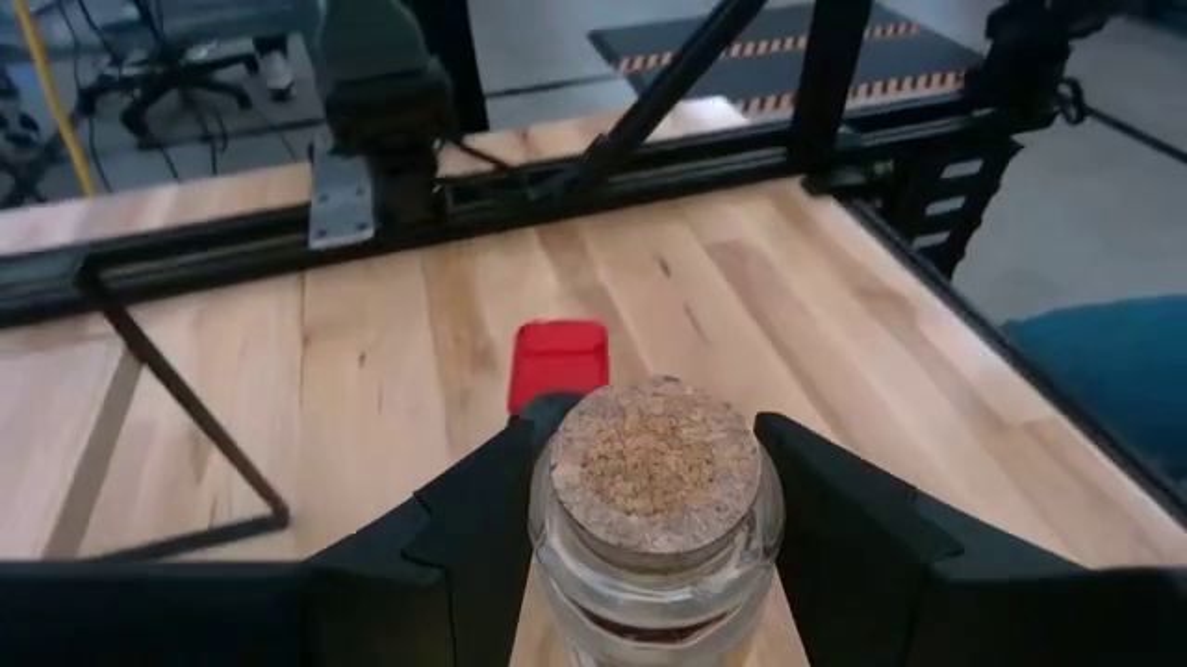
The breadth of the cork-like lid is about 1.1 inches.
